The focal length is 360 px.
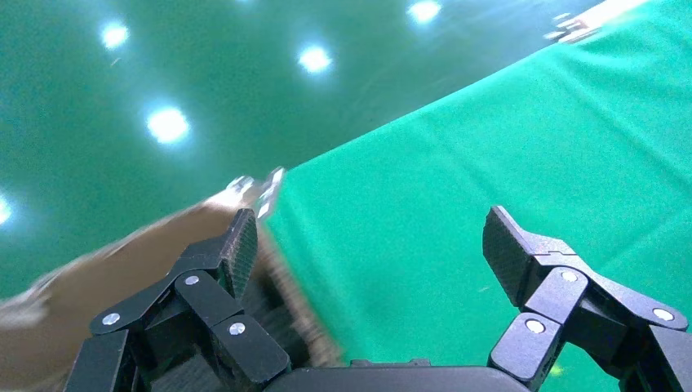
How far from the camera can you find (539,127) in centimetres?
54.4

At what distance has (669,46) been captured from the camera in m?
0.622

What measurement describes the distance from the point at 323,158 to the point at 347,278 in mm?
176

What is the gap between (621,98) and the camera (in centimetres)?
57.2

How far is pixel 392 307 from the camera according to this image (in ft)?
1.416

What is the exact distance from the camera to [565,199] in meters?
0.495

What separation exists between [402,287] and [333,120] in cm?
26.9

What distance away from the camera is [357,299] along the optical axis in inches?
17.07

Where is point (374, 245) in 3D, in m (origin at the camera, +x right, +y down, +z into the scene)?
(0.036, 0.058, 0.461)

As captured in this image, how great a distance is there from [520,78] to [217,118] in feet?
1.618

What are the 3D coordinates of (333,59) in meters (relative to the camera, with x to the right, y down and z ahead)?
(-0.023, -0.238, 0.597)

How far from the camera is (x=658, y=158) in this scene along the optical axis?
0.526 m

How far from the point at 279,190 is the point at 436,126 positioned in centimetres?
25.4

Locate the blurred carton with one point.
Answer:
[123, 261]

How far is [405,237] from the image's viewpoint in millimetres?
467

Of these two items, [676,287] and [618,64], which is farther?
[618,64]
